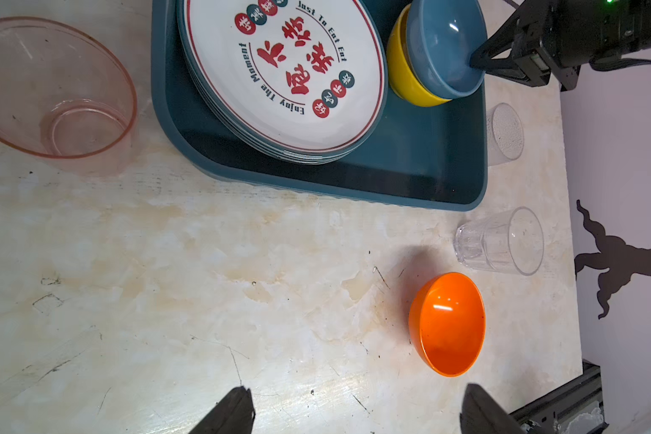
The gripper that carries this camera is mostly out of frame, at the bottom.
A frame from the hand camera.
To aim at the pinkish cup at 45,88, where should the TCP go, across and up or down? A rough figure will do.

23 cm to the left, then 9 cm up

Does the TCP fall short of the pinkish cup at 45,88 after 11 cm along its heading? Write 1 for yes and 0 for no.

1

